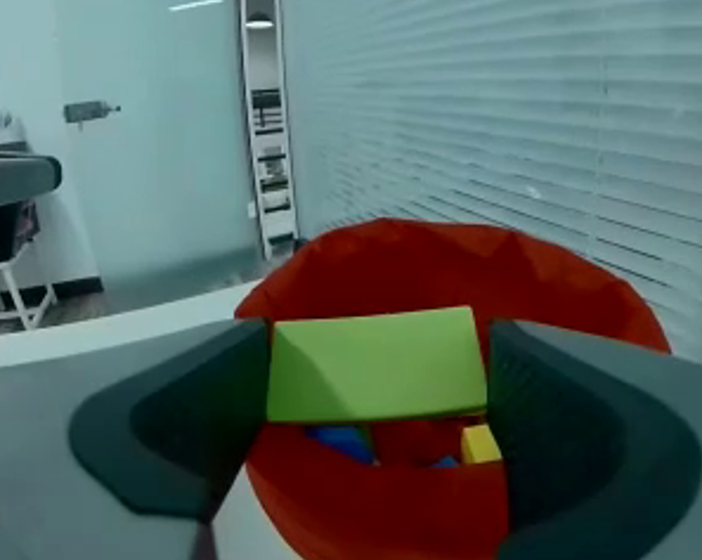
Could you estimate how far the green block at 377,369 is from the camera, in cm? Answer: 11 cm.
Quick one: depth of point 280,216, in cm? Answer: 237 cm.
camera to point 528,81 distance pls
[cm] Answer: 29 cm.
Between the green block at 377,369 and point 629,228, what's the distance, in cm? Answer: 29 cm.
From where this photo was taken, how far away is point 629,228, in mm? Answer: 264 mm.
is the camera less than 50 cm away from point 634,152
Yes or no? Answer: Yes.
